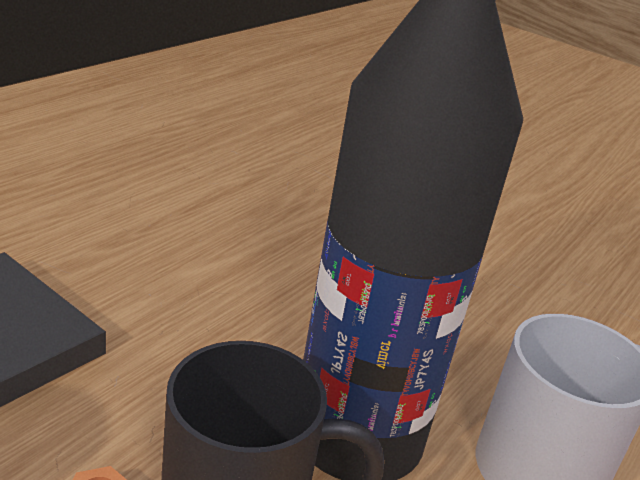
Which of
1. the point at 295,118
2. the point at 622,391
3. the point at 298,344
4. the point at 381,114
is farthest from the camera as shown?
the point at 295,118

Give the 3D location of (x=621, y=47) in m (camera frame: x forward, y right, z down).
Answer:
(2.698, 1.034, -0.660)

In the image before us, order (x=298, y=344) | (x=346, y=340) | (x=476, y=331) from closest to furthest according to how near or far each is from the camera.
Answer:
(x=346, y=340)
(x=298, y=344)
(x=476, y=331)

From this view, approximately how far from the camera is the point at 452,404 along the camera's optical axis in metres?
0.55

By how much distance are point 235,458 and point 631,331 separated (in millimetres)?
430

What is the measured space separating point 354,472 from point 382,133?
0.713ft

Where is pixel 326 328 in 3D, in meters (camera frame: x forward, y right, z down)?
(0.441, 0.004, 0.050)

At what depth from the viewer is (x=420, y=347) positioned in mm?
426

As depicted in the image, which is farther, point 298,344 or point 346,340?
point 298,344

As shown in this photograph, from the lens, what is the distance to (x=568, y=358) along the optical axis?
514 mm

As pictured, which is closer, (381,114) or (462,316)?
(381,114)

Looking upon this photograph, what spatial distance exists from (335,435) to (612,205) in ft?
1.92

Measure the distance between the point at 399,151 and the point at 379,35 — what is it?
0.97 metres

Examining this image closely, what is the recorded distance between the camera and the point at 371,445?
399mm

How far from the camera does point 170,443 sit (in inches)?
14.84

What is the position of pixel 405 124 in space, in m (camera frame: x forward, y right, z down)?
(0.362, 0.039, -0.053)

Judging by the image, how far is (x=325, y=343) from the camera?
44.5 centimetres

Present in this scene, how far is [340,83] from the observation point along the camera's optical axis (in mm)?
1070

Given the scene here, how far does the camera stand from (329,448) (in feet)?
1.55

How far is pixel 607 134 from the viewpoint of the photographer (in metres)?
1.05

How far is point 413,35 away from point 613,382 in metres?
0.27

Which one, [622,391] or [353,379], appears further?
[622,391]

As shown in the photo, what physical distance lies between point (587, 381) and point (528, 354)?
4.5cm
